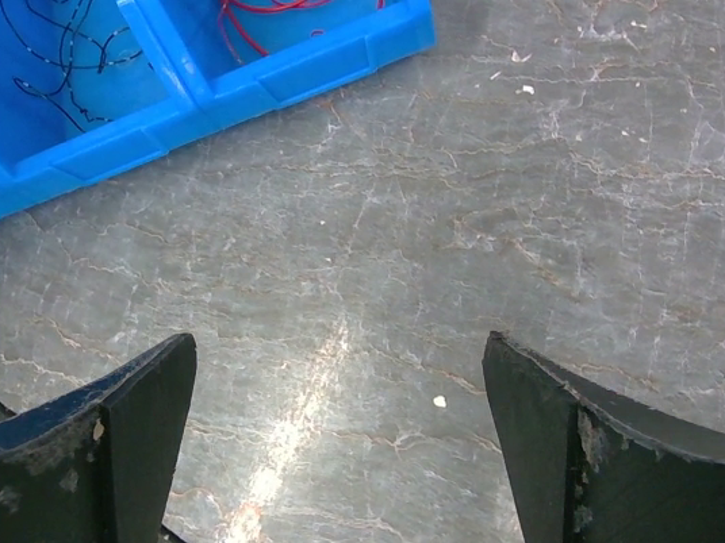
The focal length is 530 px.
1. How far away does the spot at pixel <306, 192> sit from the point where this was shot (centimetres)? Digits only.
36
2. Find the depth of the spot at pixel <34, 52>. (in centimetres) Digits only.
41
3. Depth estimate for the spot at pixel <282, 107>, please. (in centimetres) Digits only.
35
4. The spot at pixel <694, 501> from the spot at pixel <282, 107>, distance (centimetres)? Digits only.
33
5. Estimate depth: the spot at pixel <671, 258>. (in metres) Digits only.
0.30
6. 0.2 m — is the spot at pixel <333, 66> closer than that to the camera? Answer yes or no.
no
